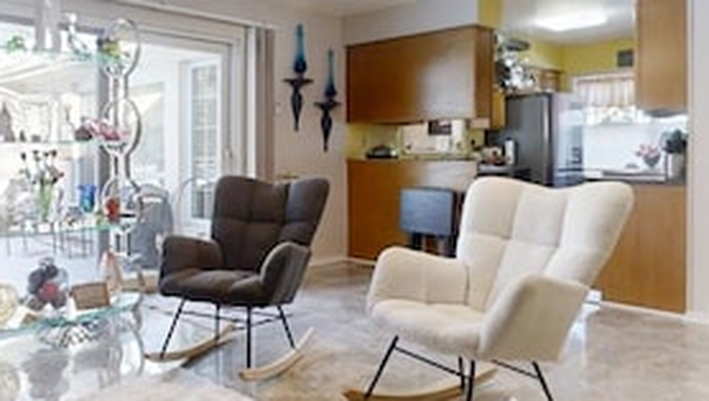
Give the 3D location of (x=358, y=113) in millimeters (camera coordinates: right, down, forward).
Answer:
(-5, -804, 6077)

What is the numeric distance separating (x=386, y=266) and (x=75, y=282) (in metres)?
1.74

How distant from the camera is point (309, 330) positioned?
383 cm

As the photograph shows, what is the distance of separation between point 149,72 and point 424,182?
7.96ft

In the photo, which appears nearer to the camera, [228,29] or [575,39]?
[228,29]

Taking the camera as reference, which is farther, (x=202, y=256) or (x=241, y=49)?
(x=241, y=49)

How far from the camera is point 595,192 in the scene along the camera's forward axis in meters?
2.65

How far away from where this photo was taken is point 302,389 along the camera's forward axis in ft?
9.72

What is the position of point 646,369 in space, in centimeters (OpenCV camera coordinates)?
(135, 78, 349)

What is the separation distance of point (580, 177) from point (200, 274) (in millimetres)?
3830

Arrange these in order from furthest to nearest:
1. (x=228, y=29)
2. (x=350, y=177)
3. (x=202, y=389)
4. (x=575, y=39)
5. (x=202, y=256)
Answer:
(x=575, y=39)
(x=350, y=177)
(x=228, y=29)
(x=202, y=256)
(x=202, y=389)

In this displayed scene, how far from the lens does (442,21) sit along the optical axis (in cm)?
549

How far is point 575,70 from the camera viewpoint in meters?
8.26

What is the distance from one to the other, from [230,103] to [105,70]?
5.57 ft

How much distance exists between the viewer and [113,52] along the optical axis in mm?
3440

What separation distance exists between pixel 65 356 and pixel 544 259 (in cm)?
229

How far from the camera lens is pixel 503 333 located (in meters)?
2.34

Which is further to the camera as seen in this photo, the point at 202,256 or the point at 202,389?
the point at 202,256

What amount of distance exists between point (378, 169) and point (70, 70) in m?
2.98

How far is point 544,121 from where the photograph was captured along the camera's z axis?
20.8 ft

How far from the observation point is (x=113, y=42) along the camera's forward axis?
3.42m

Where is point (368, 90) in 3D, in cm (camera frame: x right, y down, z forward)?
(9, -100, 597)

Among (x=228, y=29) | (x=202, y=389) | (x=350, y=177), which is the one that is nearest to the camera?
(x=202, y=389)
